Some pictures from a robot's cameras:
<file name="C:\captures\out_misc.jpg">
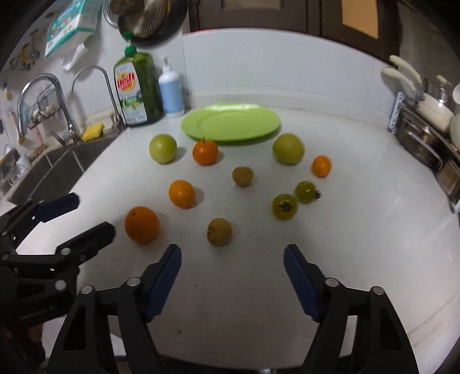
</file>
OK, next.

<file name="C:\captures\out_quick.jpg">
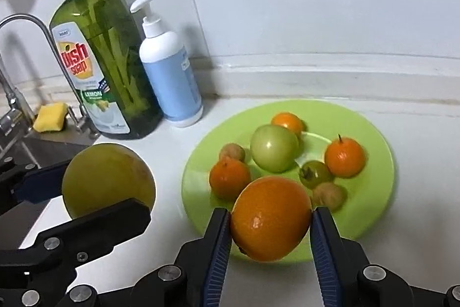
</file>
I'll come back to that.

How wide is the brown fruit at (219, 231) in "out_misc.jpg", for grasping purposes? 2.5cm.
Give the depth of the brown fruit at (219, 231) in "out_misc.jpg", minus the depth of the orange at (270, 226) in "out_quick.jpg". 5.9cm.
